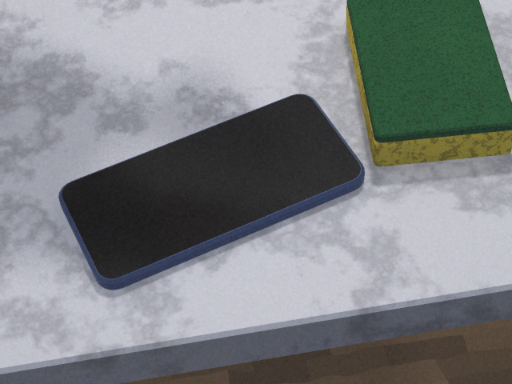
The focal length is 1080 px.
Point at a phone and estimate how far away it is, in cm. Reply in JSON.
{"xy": [208, 190], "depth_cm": 54.7}
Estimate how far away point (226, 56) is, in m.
0.618
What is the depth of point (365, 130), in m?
0.577
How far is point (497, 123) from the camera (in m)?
0.541
